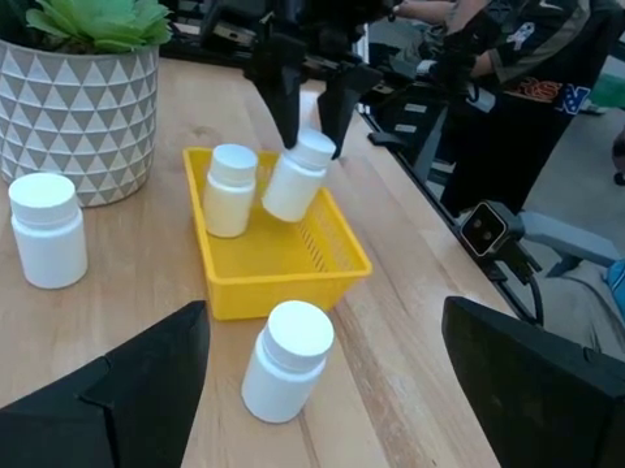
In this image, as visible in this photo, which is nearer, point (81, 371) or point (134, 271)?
point (81, 371)

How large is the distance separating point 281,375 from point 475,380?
145 millimetres

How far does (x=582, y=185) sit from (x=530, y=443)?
10.512 ft

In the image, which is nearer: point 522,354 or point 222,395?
point 522,354

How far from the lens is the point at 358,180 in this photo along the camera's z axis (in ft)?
1.66

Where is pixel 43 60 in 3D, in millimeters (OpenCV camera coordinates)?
(-174, -112, 260)

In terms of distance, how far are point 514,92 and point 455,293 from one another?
0.98m

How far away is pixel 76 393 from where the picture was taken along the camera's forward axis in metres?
0.06

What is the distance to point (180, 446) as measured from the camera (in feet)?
0.27

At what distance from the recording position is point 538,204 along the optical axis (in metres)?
2.40

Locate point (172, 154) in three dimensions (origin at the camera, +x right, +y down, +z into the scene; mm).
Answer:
(-149, -85, 439)

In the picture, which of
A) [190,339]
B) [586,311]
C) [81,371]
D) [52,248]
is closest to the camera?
[81,371]

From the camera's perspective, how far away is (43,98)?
27.3 centimetres

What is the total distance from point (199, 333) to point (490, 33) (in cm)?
83.5

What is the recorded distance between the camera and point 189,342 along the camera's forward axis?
86mm

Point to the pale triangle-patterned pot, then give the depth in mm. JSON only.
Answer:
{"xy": [60, 111], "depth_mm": 281}

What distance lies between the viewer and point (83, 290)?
0.28m

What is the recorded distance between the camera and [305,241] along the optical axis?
0.38 metres

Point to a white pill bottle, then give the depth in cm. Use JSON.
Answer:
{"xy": [298, 176], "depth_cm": 32.7}
